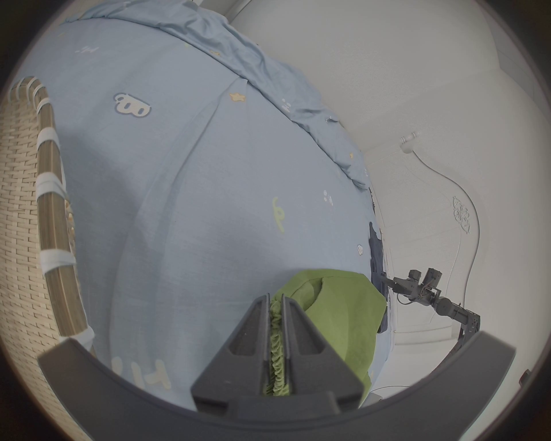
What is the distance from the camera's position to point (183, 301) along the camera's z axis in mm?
99

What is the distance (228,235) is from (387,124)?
1.71 m

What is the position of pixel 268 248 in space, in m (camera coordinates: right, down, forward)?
(-0.008, 0.033, 0.182)

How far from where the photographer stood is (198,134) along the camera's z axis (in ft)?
0.50

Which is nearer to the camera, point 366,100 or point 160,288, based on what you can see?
point 160,288

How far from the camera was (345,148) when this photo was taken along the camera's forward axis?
54.2 cm

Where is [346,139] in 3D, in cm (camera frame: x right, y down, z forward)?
(32.0, -36.6, 58.0)

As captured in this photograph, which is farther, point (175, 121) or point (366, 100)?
point (366, 100)

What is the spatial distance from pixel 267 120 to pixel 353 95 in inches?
55.91

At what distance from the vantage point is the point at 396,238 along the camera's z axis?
2.561ft

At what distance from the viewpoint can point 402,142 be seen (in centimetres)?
86.8

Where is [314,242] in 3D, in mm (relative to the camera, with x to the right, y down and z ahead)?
(70, 37, 259)

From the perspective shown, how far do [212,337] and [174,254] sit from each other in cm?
8.0

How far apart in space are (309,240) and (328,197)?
0.550 ft

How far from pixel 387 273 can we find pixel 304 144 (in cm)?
87.7

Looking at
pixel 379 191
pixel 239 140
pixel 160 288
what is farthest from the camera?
pixel 379 191

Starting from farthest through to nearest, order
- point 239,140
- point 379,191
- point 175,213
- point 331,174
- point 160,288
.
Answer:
1. point 379,191
2. point 331,174
3. point 239,140
4. point 175,213
5. point 160,288

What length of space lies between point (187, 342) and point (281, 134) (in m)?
0.36

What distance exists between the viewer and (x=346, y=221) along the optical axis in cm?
41.8

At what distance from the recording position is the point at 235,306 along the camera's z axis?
0.13 meters

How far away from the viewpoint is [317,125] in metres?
0.42

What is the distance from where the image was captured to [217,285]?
0.12 meters

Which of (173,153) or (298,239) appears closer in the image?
(173,153)
